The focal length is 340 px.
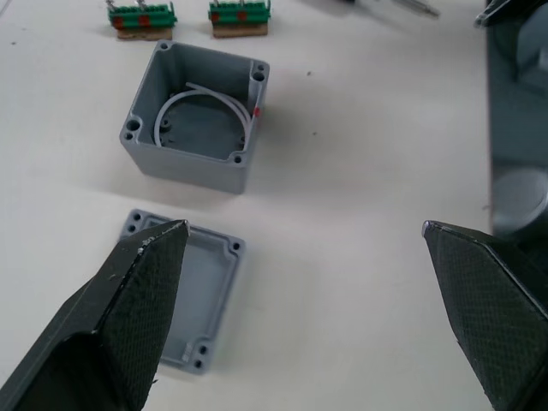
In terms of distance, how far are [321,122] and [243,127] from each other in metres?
0.059

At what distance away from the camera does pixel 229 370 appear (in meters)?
0.184

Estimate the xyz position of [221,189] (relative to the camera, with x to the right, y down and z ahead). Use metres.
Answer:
(-0.035, -0.010, 0.223)

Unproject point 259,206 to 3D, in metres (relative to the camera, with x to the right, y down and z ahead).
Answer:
(-0.011, 0.001, 0.224)

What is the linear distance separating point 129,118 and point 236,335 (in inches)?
5.44

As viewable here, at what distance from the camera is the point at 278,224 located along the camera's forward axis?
0.221 m

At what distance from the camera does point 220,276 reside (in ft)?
0.657

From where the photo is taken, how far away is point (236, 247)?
0.677 ft

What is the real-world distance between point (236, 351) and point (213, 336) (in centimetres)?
1.7

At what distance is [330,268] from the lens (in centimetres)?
21.3

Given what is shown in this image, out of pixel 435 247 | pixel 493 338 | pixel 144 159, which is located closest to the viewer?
pixel 493 338

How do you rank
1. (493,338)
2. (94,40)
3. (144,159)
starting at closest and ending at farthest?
(493,338) < (144,159) < (94,40)

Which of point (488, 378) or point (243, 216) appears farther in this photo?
point (243, 216)

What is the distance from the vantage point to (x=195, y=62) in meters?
0.219

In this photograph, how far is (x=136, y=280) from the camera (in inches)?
2.62

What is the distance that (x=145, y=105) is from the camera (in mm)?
207

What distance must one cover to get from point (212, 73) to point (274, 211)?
4.01 inches

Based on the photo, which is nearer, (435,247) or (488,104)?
(435,247)

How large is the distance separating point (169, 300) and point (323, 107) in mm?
207

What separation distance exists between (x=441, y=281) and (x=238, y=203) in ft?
0.492

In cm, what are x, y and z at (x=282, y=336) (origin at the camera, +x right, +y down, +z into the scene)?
(0.5, 7.6, 19.5)

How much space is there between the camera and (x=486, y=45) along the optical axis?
0.289 meters

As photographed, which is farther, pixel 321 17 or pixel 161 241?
pixel 321 17
